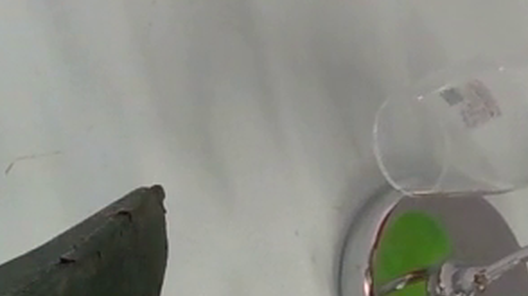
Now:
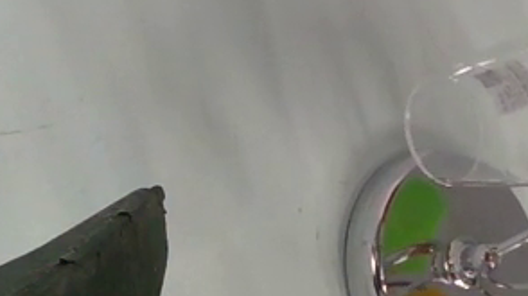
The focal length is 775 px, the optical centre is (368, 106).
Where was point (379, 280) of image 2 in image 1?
out of view
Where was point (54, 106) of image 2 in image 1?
[66, 134]
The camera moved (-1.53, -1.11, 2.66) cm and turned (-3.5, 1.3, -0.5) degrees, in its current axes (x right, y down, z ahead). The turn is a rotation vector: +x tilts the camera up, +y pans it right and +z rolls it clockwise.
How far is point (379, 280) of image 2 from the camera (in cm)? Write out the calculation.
Match in image 1: out of view, so can't triangulate
Depth ≈ 43.7 cm
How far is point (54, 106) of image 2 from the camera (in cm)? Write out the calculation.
Match in image 1: (66, 134)
Lens distortion: small
Without the rotation = (66, 134) rotated by (3.5, -1.3, 0.5) degrees = (46, 84)
Parallax in y = 84 - 106 = -22 px
Pixels from centre = 84 - 106 = -22 px
Depth = (focal length × move down - pixels from centre × move ahead) / parallax = (775 × (-1.11) - (-22) × 2.66) / (-22) = (-860.25 - (-58.52)) / (-22) = -801.73 / (-22) = 36.4 cm
